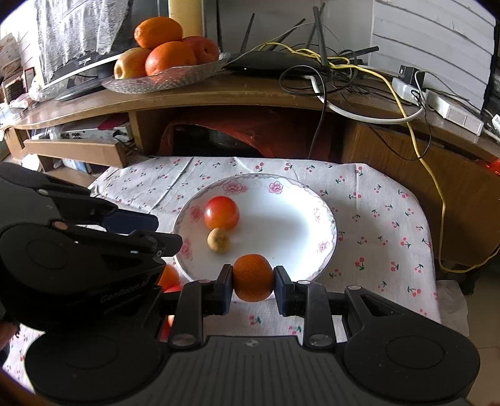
### Looking at the white flowered plate at x=287, y=224, would the small orange at x=252, y=271 have to come closer to the camera or go farther from it to end up there?
farther

### In this photo, with respect to the white flowered plate at x=287, y=224, does the cherry-print cloth at x=382, y=251 appear left or right?
right

### which direction does the small orange at x=252, y=271 need to be dragged to reach the cherry-print cloth at x=382, y=251, right or left?
right

